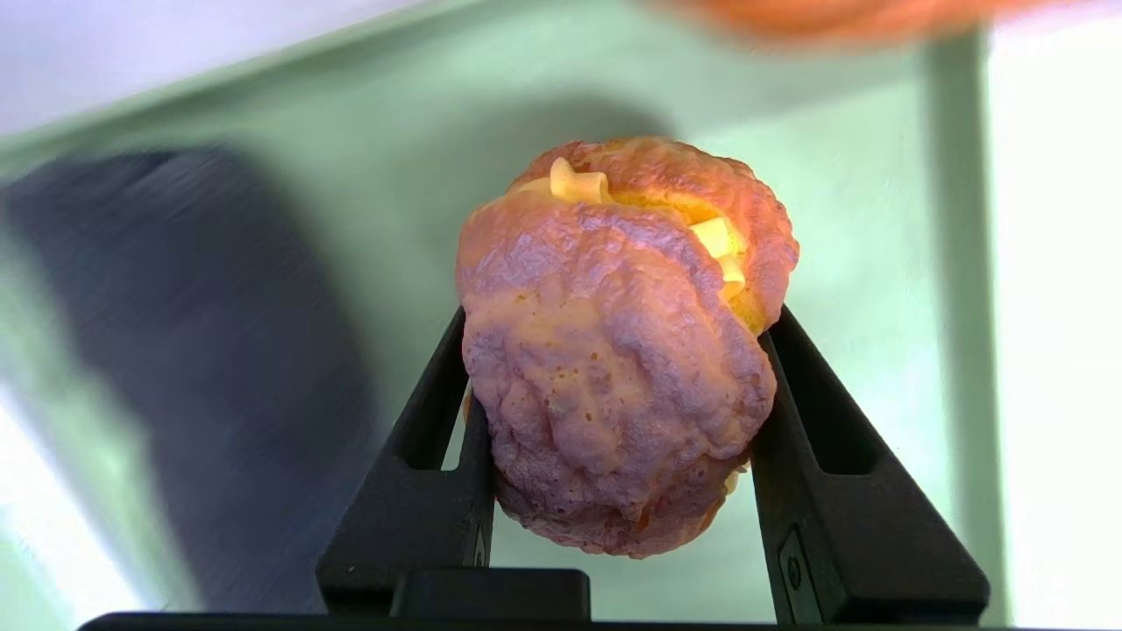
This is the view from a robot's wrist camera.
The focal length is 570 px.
Can you tell whether the golden-brown bread roll is broader than 80 millimeters? Return a boolean.
Answer:
false
Estimate the physical length of the golden-brown bread roll from the picture. (in mm) No need to be exact.
Answer:
77 millimeters
